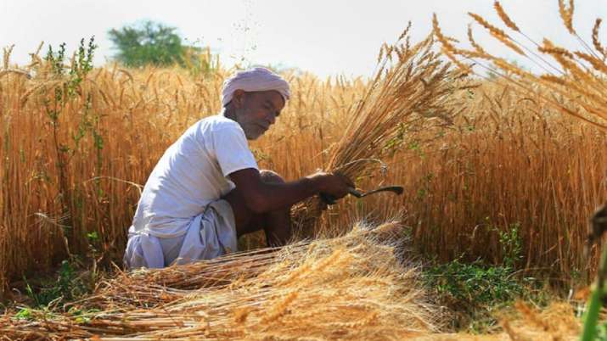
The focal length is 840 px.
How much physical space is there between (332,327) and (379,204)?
6.66ft

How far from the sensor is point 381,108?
3363 mm

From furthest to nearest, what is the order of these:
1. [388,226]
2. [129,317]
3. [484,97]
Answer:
[484,97]
[388,226]
[129,317]

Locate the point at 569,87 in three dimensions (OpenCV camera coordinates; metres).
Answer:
(0.64, -0.20, 2.03)

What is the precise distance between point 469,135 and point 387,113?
2.68ft

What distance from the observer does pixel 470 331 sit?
218cm

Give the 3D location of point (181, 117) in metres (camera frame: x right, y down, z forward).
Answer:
(-0.67, -0.29, 4.58)

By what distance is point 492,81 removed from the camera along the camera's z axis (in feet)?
6.66

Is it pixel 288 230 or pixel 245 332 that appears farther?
pixel 288 230

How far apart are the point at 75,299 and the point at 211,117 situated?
82 cm

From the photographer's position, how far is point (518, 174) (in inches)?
151

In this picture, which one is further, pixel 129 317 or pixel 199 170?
pixel 199 170

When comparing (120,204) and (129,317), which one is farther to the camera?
(120,204)

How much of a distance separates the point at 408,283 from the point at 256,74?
3.54 feet

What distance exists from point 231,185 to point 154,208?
0.33 m

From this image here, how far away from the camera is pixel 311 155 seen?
13.4 feet

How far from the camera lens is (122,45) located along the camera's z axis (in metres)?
26.6

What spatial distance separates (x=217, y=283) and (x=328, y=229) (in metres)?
1.21

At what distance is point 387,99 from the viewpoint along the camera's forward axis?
3.35m

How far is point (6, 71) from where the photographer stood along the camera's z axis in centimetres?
346

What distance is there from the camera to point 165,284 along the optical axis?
8.98 feet

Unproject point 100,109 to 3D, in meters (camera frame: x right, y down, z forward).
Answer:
(-0.98, -0.30, 4.06)

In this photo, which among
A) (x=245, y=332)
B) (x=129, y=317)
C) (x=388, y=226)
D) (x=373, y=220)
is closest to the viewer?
(x=245, y=332)
